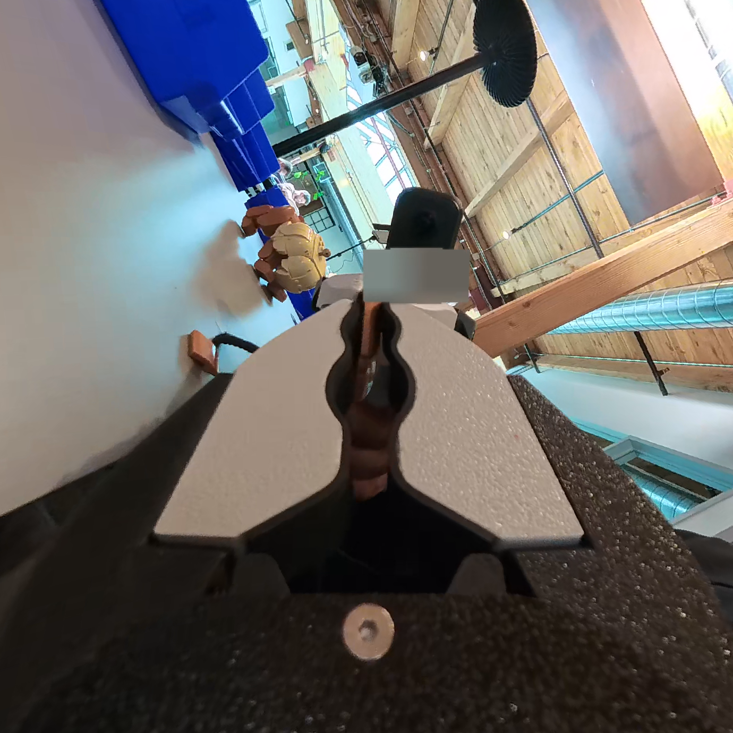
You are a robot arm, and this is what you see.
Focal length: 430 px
Behind the point at (566, 306), at a greater camera distance, sits the point at (602, 357), by 304 centimeters.
Looking through the camera, the point at (633, 418) is about 331 centimeters away.
From where the picture was taken, the point at (94, 110) is about 20 centimeters away.
The point at (76, 281) is at a depth of 12 centimeters.
Taking depth into account, the point at (76, 281) and the point at (602, 357) are 551 centimeters apart.
The point at (566, 306) and the point at (94, 110) are 192 centimeters apart.
From the viewpoint of this photo, the point at (163, 385) is 15 centimeters away.
